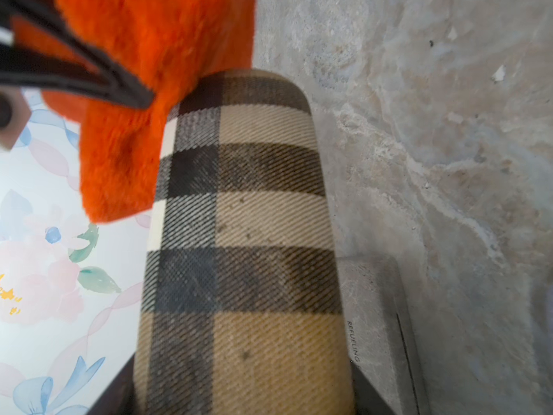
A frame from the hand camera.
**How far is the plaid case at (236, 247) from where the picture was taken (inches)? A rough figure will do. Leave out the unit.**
3

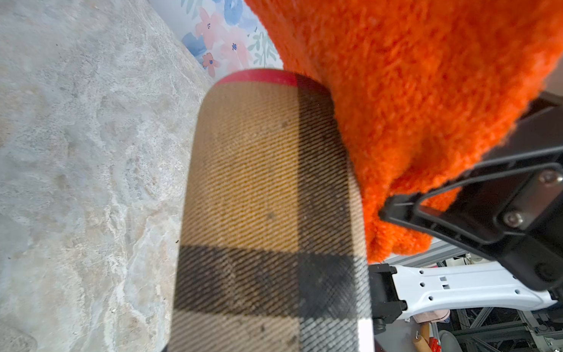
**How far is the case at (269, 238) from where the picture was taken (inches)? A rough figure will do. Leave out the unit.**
3

